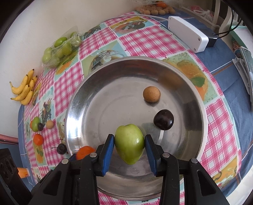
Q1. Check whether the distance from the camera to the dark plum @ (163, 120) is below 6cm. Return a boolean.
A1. false

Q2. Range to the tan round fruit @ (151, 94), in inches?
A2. 5.5in

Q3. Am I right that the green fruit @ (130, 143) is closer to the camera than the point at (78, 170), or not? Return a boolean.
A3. false

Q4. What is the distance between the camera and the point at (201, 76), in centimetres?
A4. 14.0cm

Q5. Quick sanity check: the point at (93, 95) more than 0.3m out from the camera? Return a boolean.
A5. false

